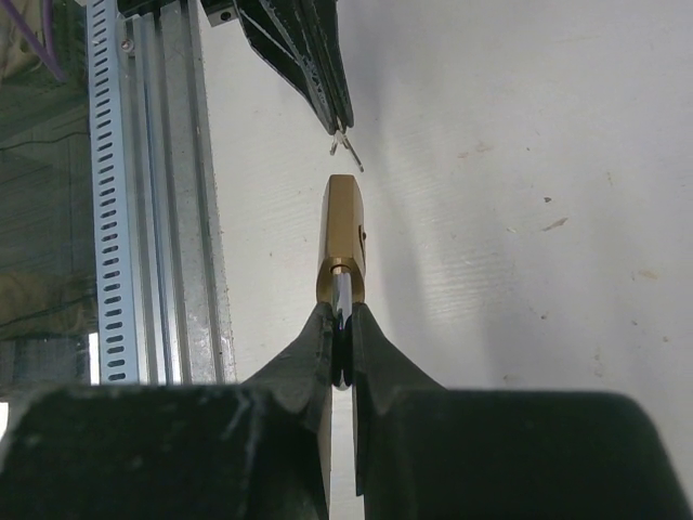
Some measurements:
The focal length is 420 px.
Tell me how far it is between the spot at [538, 126] and the spot at [210, 466].
1. 0.290 metres
2. 0.156 metres
1
Estimate depth: the spot at [213, 147].
1. 0.205 metres
2. 0.566 metres
3. 0.341 metres
3
How long would a straight line from the spot at [430, 341] to the spot at [489, 43] be?
1. 0.205 metres
2. 0.296 metres
1
What's the extra depth of the spot at [101, 341] beyond the spot at [489, 43]?
1. 0.063 metres
2. 0.139 metres
1
Estimate the distance that separates the spot at [101, 341] and the spot at [123, 399].
1. 0.194 metres
2. 0.370 metres
3. 0.101 metres
2
Less than 0.049 metres from the camera: is that where the spot at [123, 399] is?
1. Yes
2. No
1
